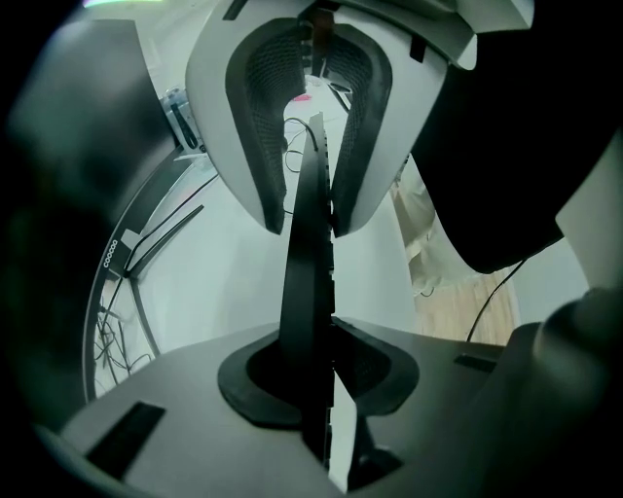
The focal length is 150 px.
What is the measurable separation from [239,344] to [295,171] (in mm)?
337

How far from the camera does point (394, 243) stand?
20.6cm

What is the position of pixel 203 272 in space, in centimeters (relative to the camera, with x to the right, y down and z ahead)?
(-17.5, 4.1, 20.4)

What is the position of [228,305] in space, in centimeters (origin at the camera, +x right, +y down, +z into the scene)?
(-11.6, 8.1, 17.8)

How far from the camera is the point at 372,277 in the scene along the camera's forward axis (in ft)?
0.607

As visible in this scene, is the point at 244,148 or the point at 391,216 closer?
the point at 244,148

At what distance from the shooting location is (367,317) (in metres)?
0.161

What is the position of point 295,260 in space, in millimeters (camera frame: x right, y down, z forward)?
(-10, 7, 83)

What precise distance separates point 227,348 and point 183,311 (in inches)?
3.80

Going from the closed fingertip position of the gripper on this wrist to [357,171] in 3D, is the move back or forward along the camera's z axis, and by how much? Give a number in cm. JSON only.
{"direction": "back", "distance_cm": 5.5}

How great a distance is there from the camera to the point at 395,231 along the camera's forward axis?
0.709 feet

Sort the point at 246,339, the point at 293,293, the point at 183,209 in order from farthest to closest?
the point at 183,209 → the point at 246,339 → the point at 293,293

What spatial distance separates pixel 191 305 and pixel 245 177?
0.231 metres

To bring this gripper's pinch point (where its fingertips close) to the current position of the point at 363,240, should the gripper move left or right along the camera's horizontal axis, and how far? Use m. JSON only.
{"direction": "right", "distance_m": 0.068}

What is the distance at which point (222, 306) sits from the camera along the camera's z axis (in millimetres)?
178

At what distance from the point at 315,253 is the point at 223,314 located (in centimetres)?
17.5

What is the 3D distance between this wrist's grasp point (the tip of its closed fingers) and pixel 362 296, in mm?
85

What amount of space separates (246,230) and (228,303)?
0.404ft

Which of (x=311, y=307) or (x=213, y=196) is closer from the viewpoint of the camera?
(x=311, y=307)

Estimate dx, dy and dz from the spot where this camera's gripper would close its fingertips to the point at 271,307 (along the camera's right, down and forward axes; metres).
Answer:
(-0.061, 0.024, 0.066)

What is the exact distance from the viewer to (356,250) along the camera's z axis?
206mm

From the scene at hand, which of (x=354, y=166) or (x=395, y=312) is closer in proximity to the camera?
(x=354, y=166)

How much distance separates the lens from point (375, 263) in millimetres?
194

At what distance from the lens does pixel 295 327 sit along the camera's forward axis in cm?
6.5

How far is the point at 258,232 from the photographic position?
0.234 m

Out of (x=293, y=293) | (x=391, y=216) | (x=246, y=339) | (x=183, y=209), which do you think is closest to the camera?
(x=293, y=293)

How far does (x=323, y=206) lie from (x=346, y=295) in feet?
0.401
